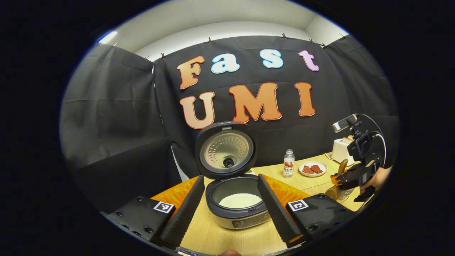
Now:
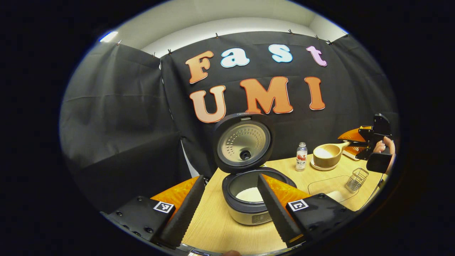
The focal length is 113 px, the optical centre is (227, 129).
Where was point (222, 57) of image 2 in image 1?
[213, 62]
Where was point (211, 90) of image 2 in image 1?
[200, 96]
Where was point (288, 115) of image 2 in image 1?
[276, 122]
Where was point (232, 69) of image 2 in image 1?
[222, 75]
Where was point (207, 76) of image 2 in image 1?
[197, 82]
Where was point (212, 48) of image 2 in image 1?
[203, 53]
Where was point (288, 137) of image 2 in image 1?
[277, 143]
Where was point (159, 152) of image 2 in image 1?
[149, 157]
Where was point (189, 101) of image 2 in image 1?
[179, 107]
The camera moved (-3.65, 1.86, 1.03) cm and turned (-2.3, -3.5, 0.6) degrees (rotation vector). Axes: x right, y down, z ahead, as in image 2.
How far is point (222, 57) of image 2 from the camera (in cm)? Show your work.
Match in image 1: (213, 62)
Lens distortion: too large to triangulate
Estimated depth ≈ 75.8 cm
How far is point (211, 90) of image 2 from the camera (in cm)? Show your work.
Match in image 1: (200, 96)
Lens distortion: too large to triangulate
Estimated depth ≈ 83.2 cm
